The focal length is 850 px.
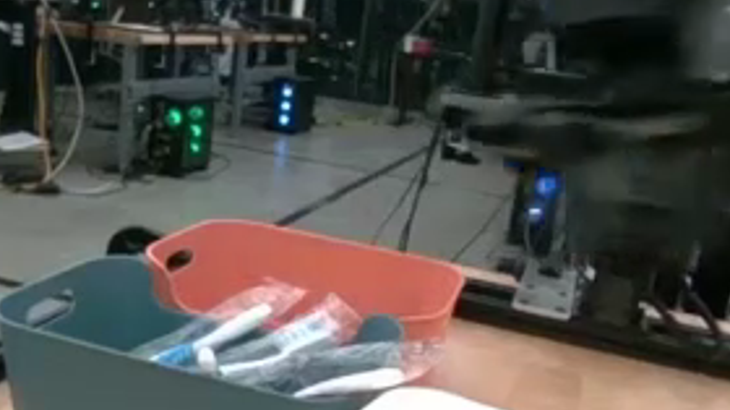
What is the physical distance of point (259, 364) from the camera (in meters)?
0.46

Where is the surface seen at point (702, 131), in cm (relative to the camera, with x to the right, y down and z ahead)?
(13.8, -2.9, 36.5)

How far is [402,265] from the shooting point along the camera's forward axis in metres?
0.62

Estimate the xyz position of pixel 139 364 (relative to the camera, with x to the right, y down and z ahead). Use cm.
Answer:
(-10.3, 7.3, 37.5)

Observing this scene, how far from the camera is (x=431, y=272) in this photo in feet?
2.02

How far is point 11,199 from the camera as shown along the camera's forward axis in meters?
3.88

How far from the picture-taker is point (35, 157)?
13.677ft

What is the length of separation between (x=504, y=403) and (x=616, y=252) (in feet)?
0.74

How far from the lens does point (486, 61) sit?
140.1 cm

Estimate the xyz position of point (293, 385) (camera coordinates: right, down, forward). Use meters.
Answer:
(-0.039, 0.098, 0.451)

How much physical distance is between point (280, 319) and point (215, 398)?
0.15 metres

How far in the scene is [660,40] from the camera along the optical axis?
0.39 metres

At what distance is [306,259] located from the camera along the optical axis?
64.0 centimetres

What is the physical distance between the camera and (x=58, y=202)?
155.31 inches
